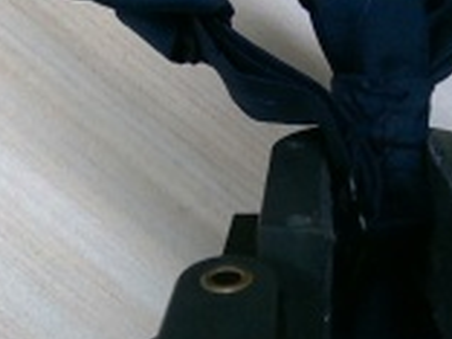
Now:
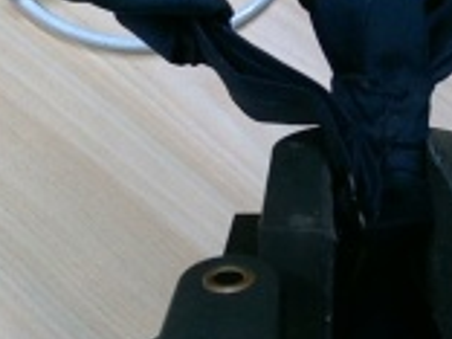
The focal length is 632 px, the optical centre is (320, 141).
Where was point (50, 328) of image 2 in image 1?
out of view
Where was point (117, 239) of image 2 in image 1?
out of view
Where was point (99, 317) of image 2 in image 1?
out of view
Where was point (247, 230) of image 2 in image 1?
on the gripper
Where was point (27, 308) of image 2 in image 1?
out of view
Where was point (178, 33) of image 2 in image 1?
on the gripper
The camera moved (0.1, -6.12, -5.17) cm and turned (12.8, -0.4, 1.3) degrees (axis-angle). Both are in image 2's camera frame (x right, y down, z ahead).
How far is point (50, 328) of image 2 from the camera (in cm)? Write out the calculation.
Same point in image 1: out of view, so can't triangulate
Depth by eye ≈ 21.5 cm
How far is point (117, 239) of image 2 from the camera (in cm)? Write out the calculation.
Same point in image 1: out of view, so can't triangulate
Depth by eye ≈ 22.9 cm
